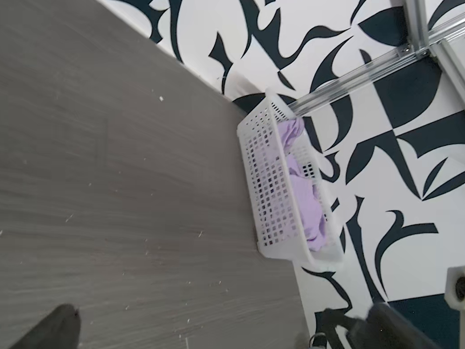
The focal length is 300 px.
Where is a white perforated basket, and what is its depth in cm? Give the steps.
Location: (271, 195)
Edge pixels: (260, 103), (304, 264)
Apparent span = sqrt((304 - 260)^2 + (264 - 103)^2) = 167 px
Real span ≈ 30.6 cm
Depth = focal length * real span / apparent span = 300 * 30.6 / 167 = 55.0 cm
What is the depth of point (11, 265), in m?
0.238
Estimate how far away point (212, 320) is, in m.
0.404
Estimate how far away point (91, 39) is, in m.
0.405
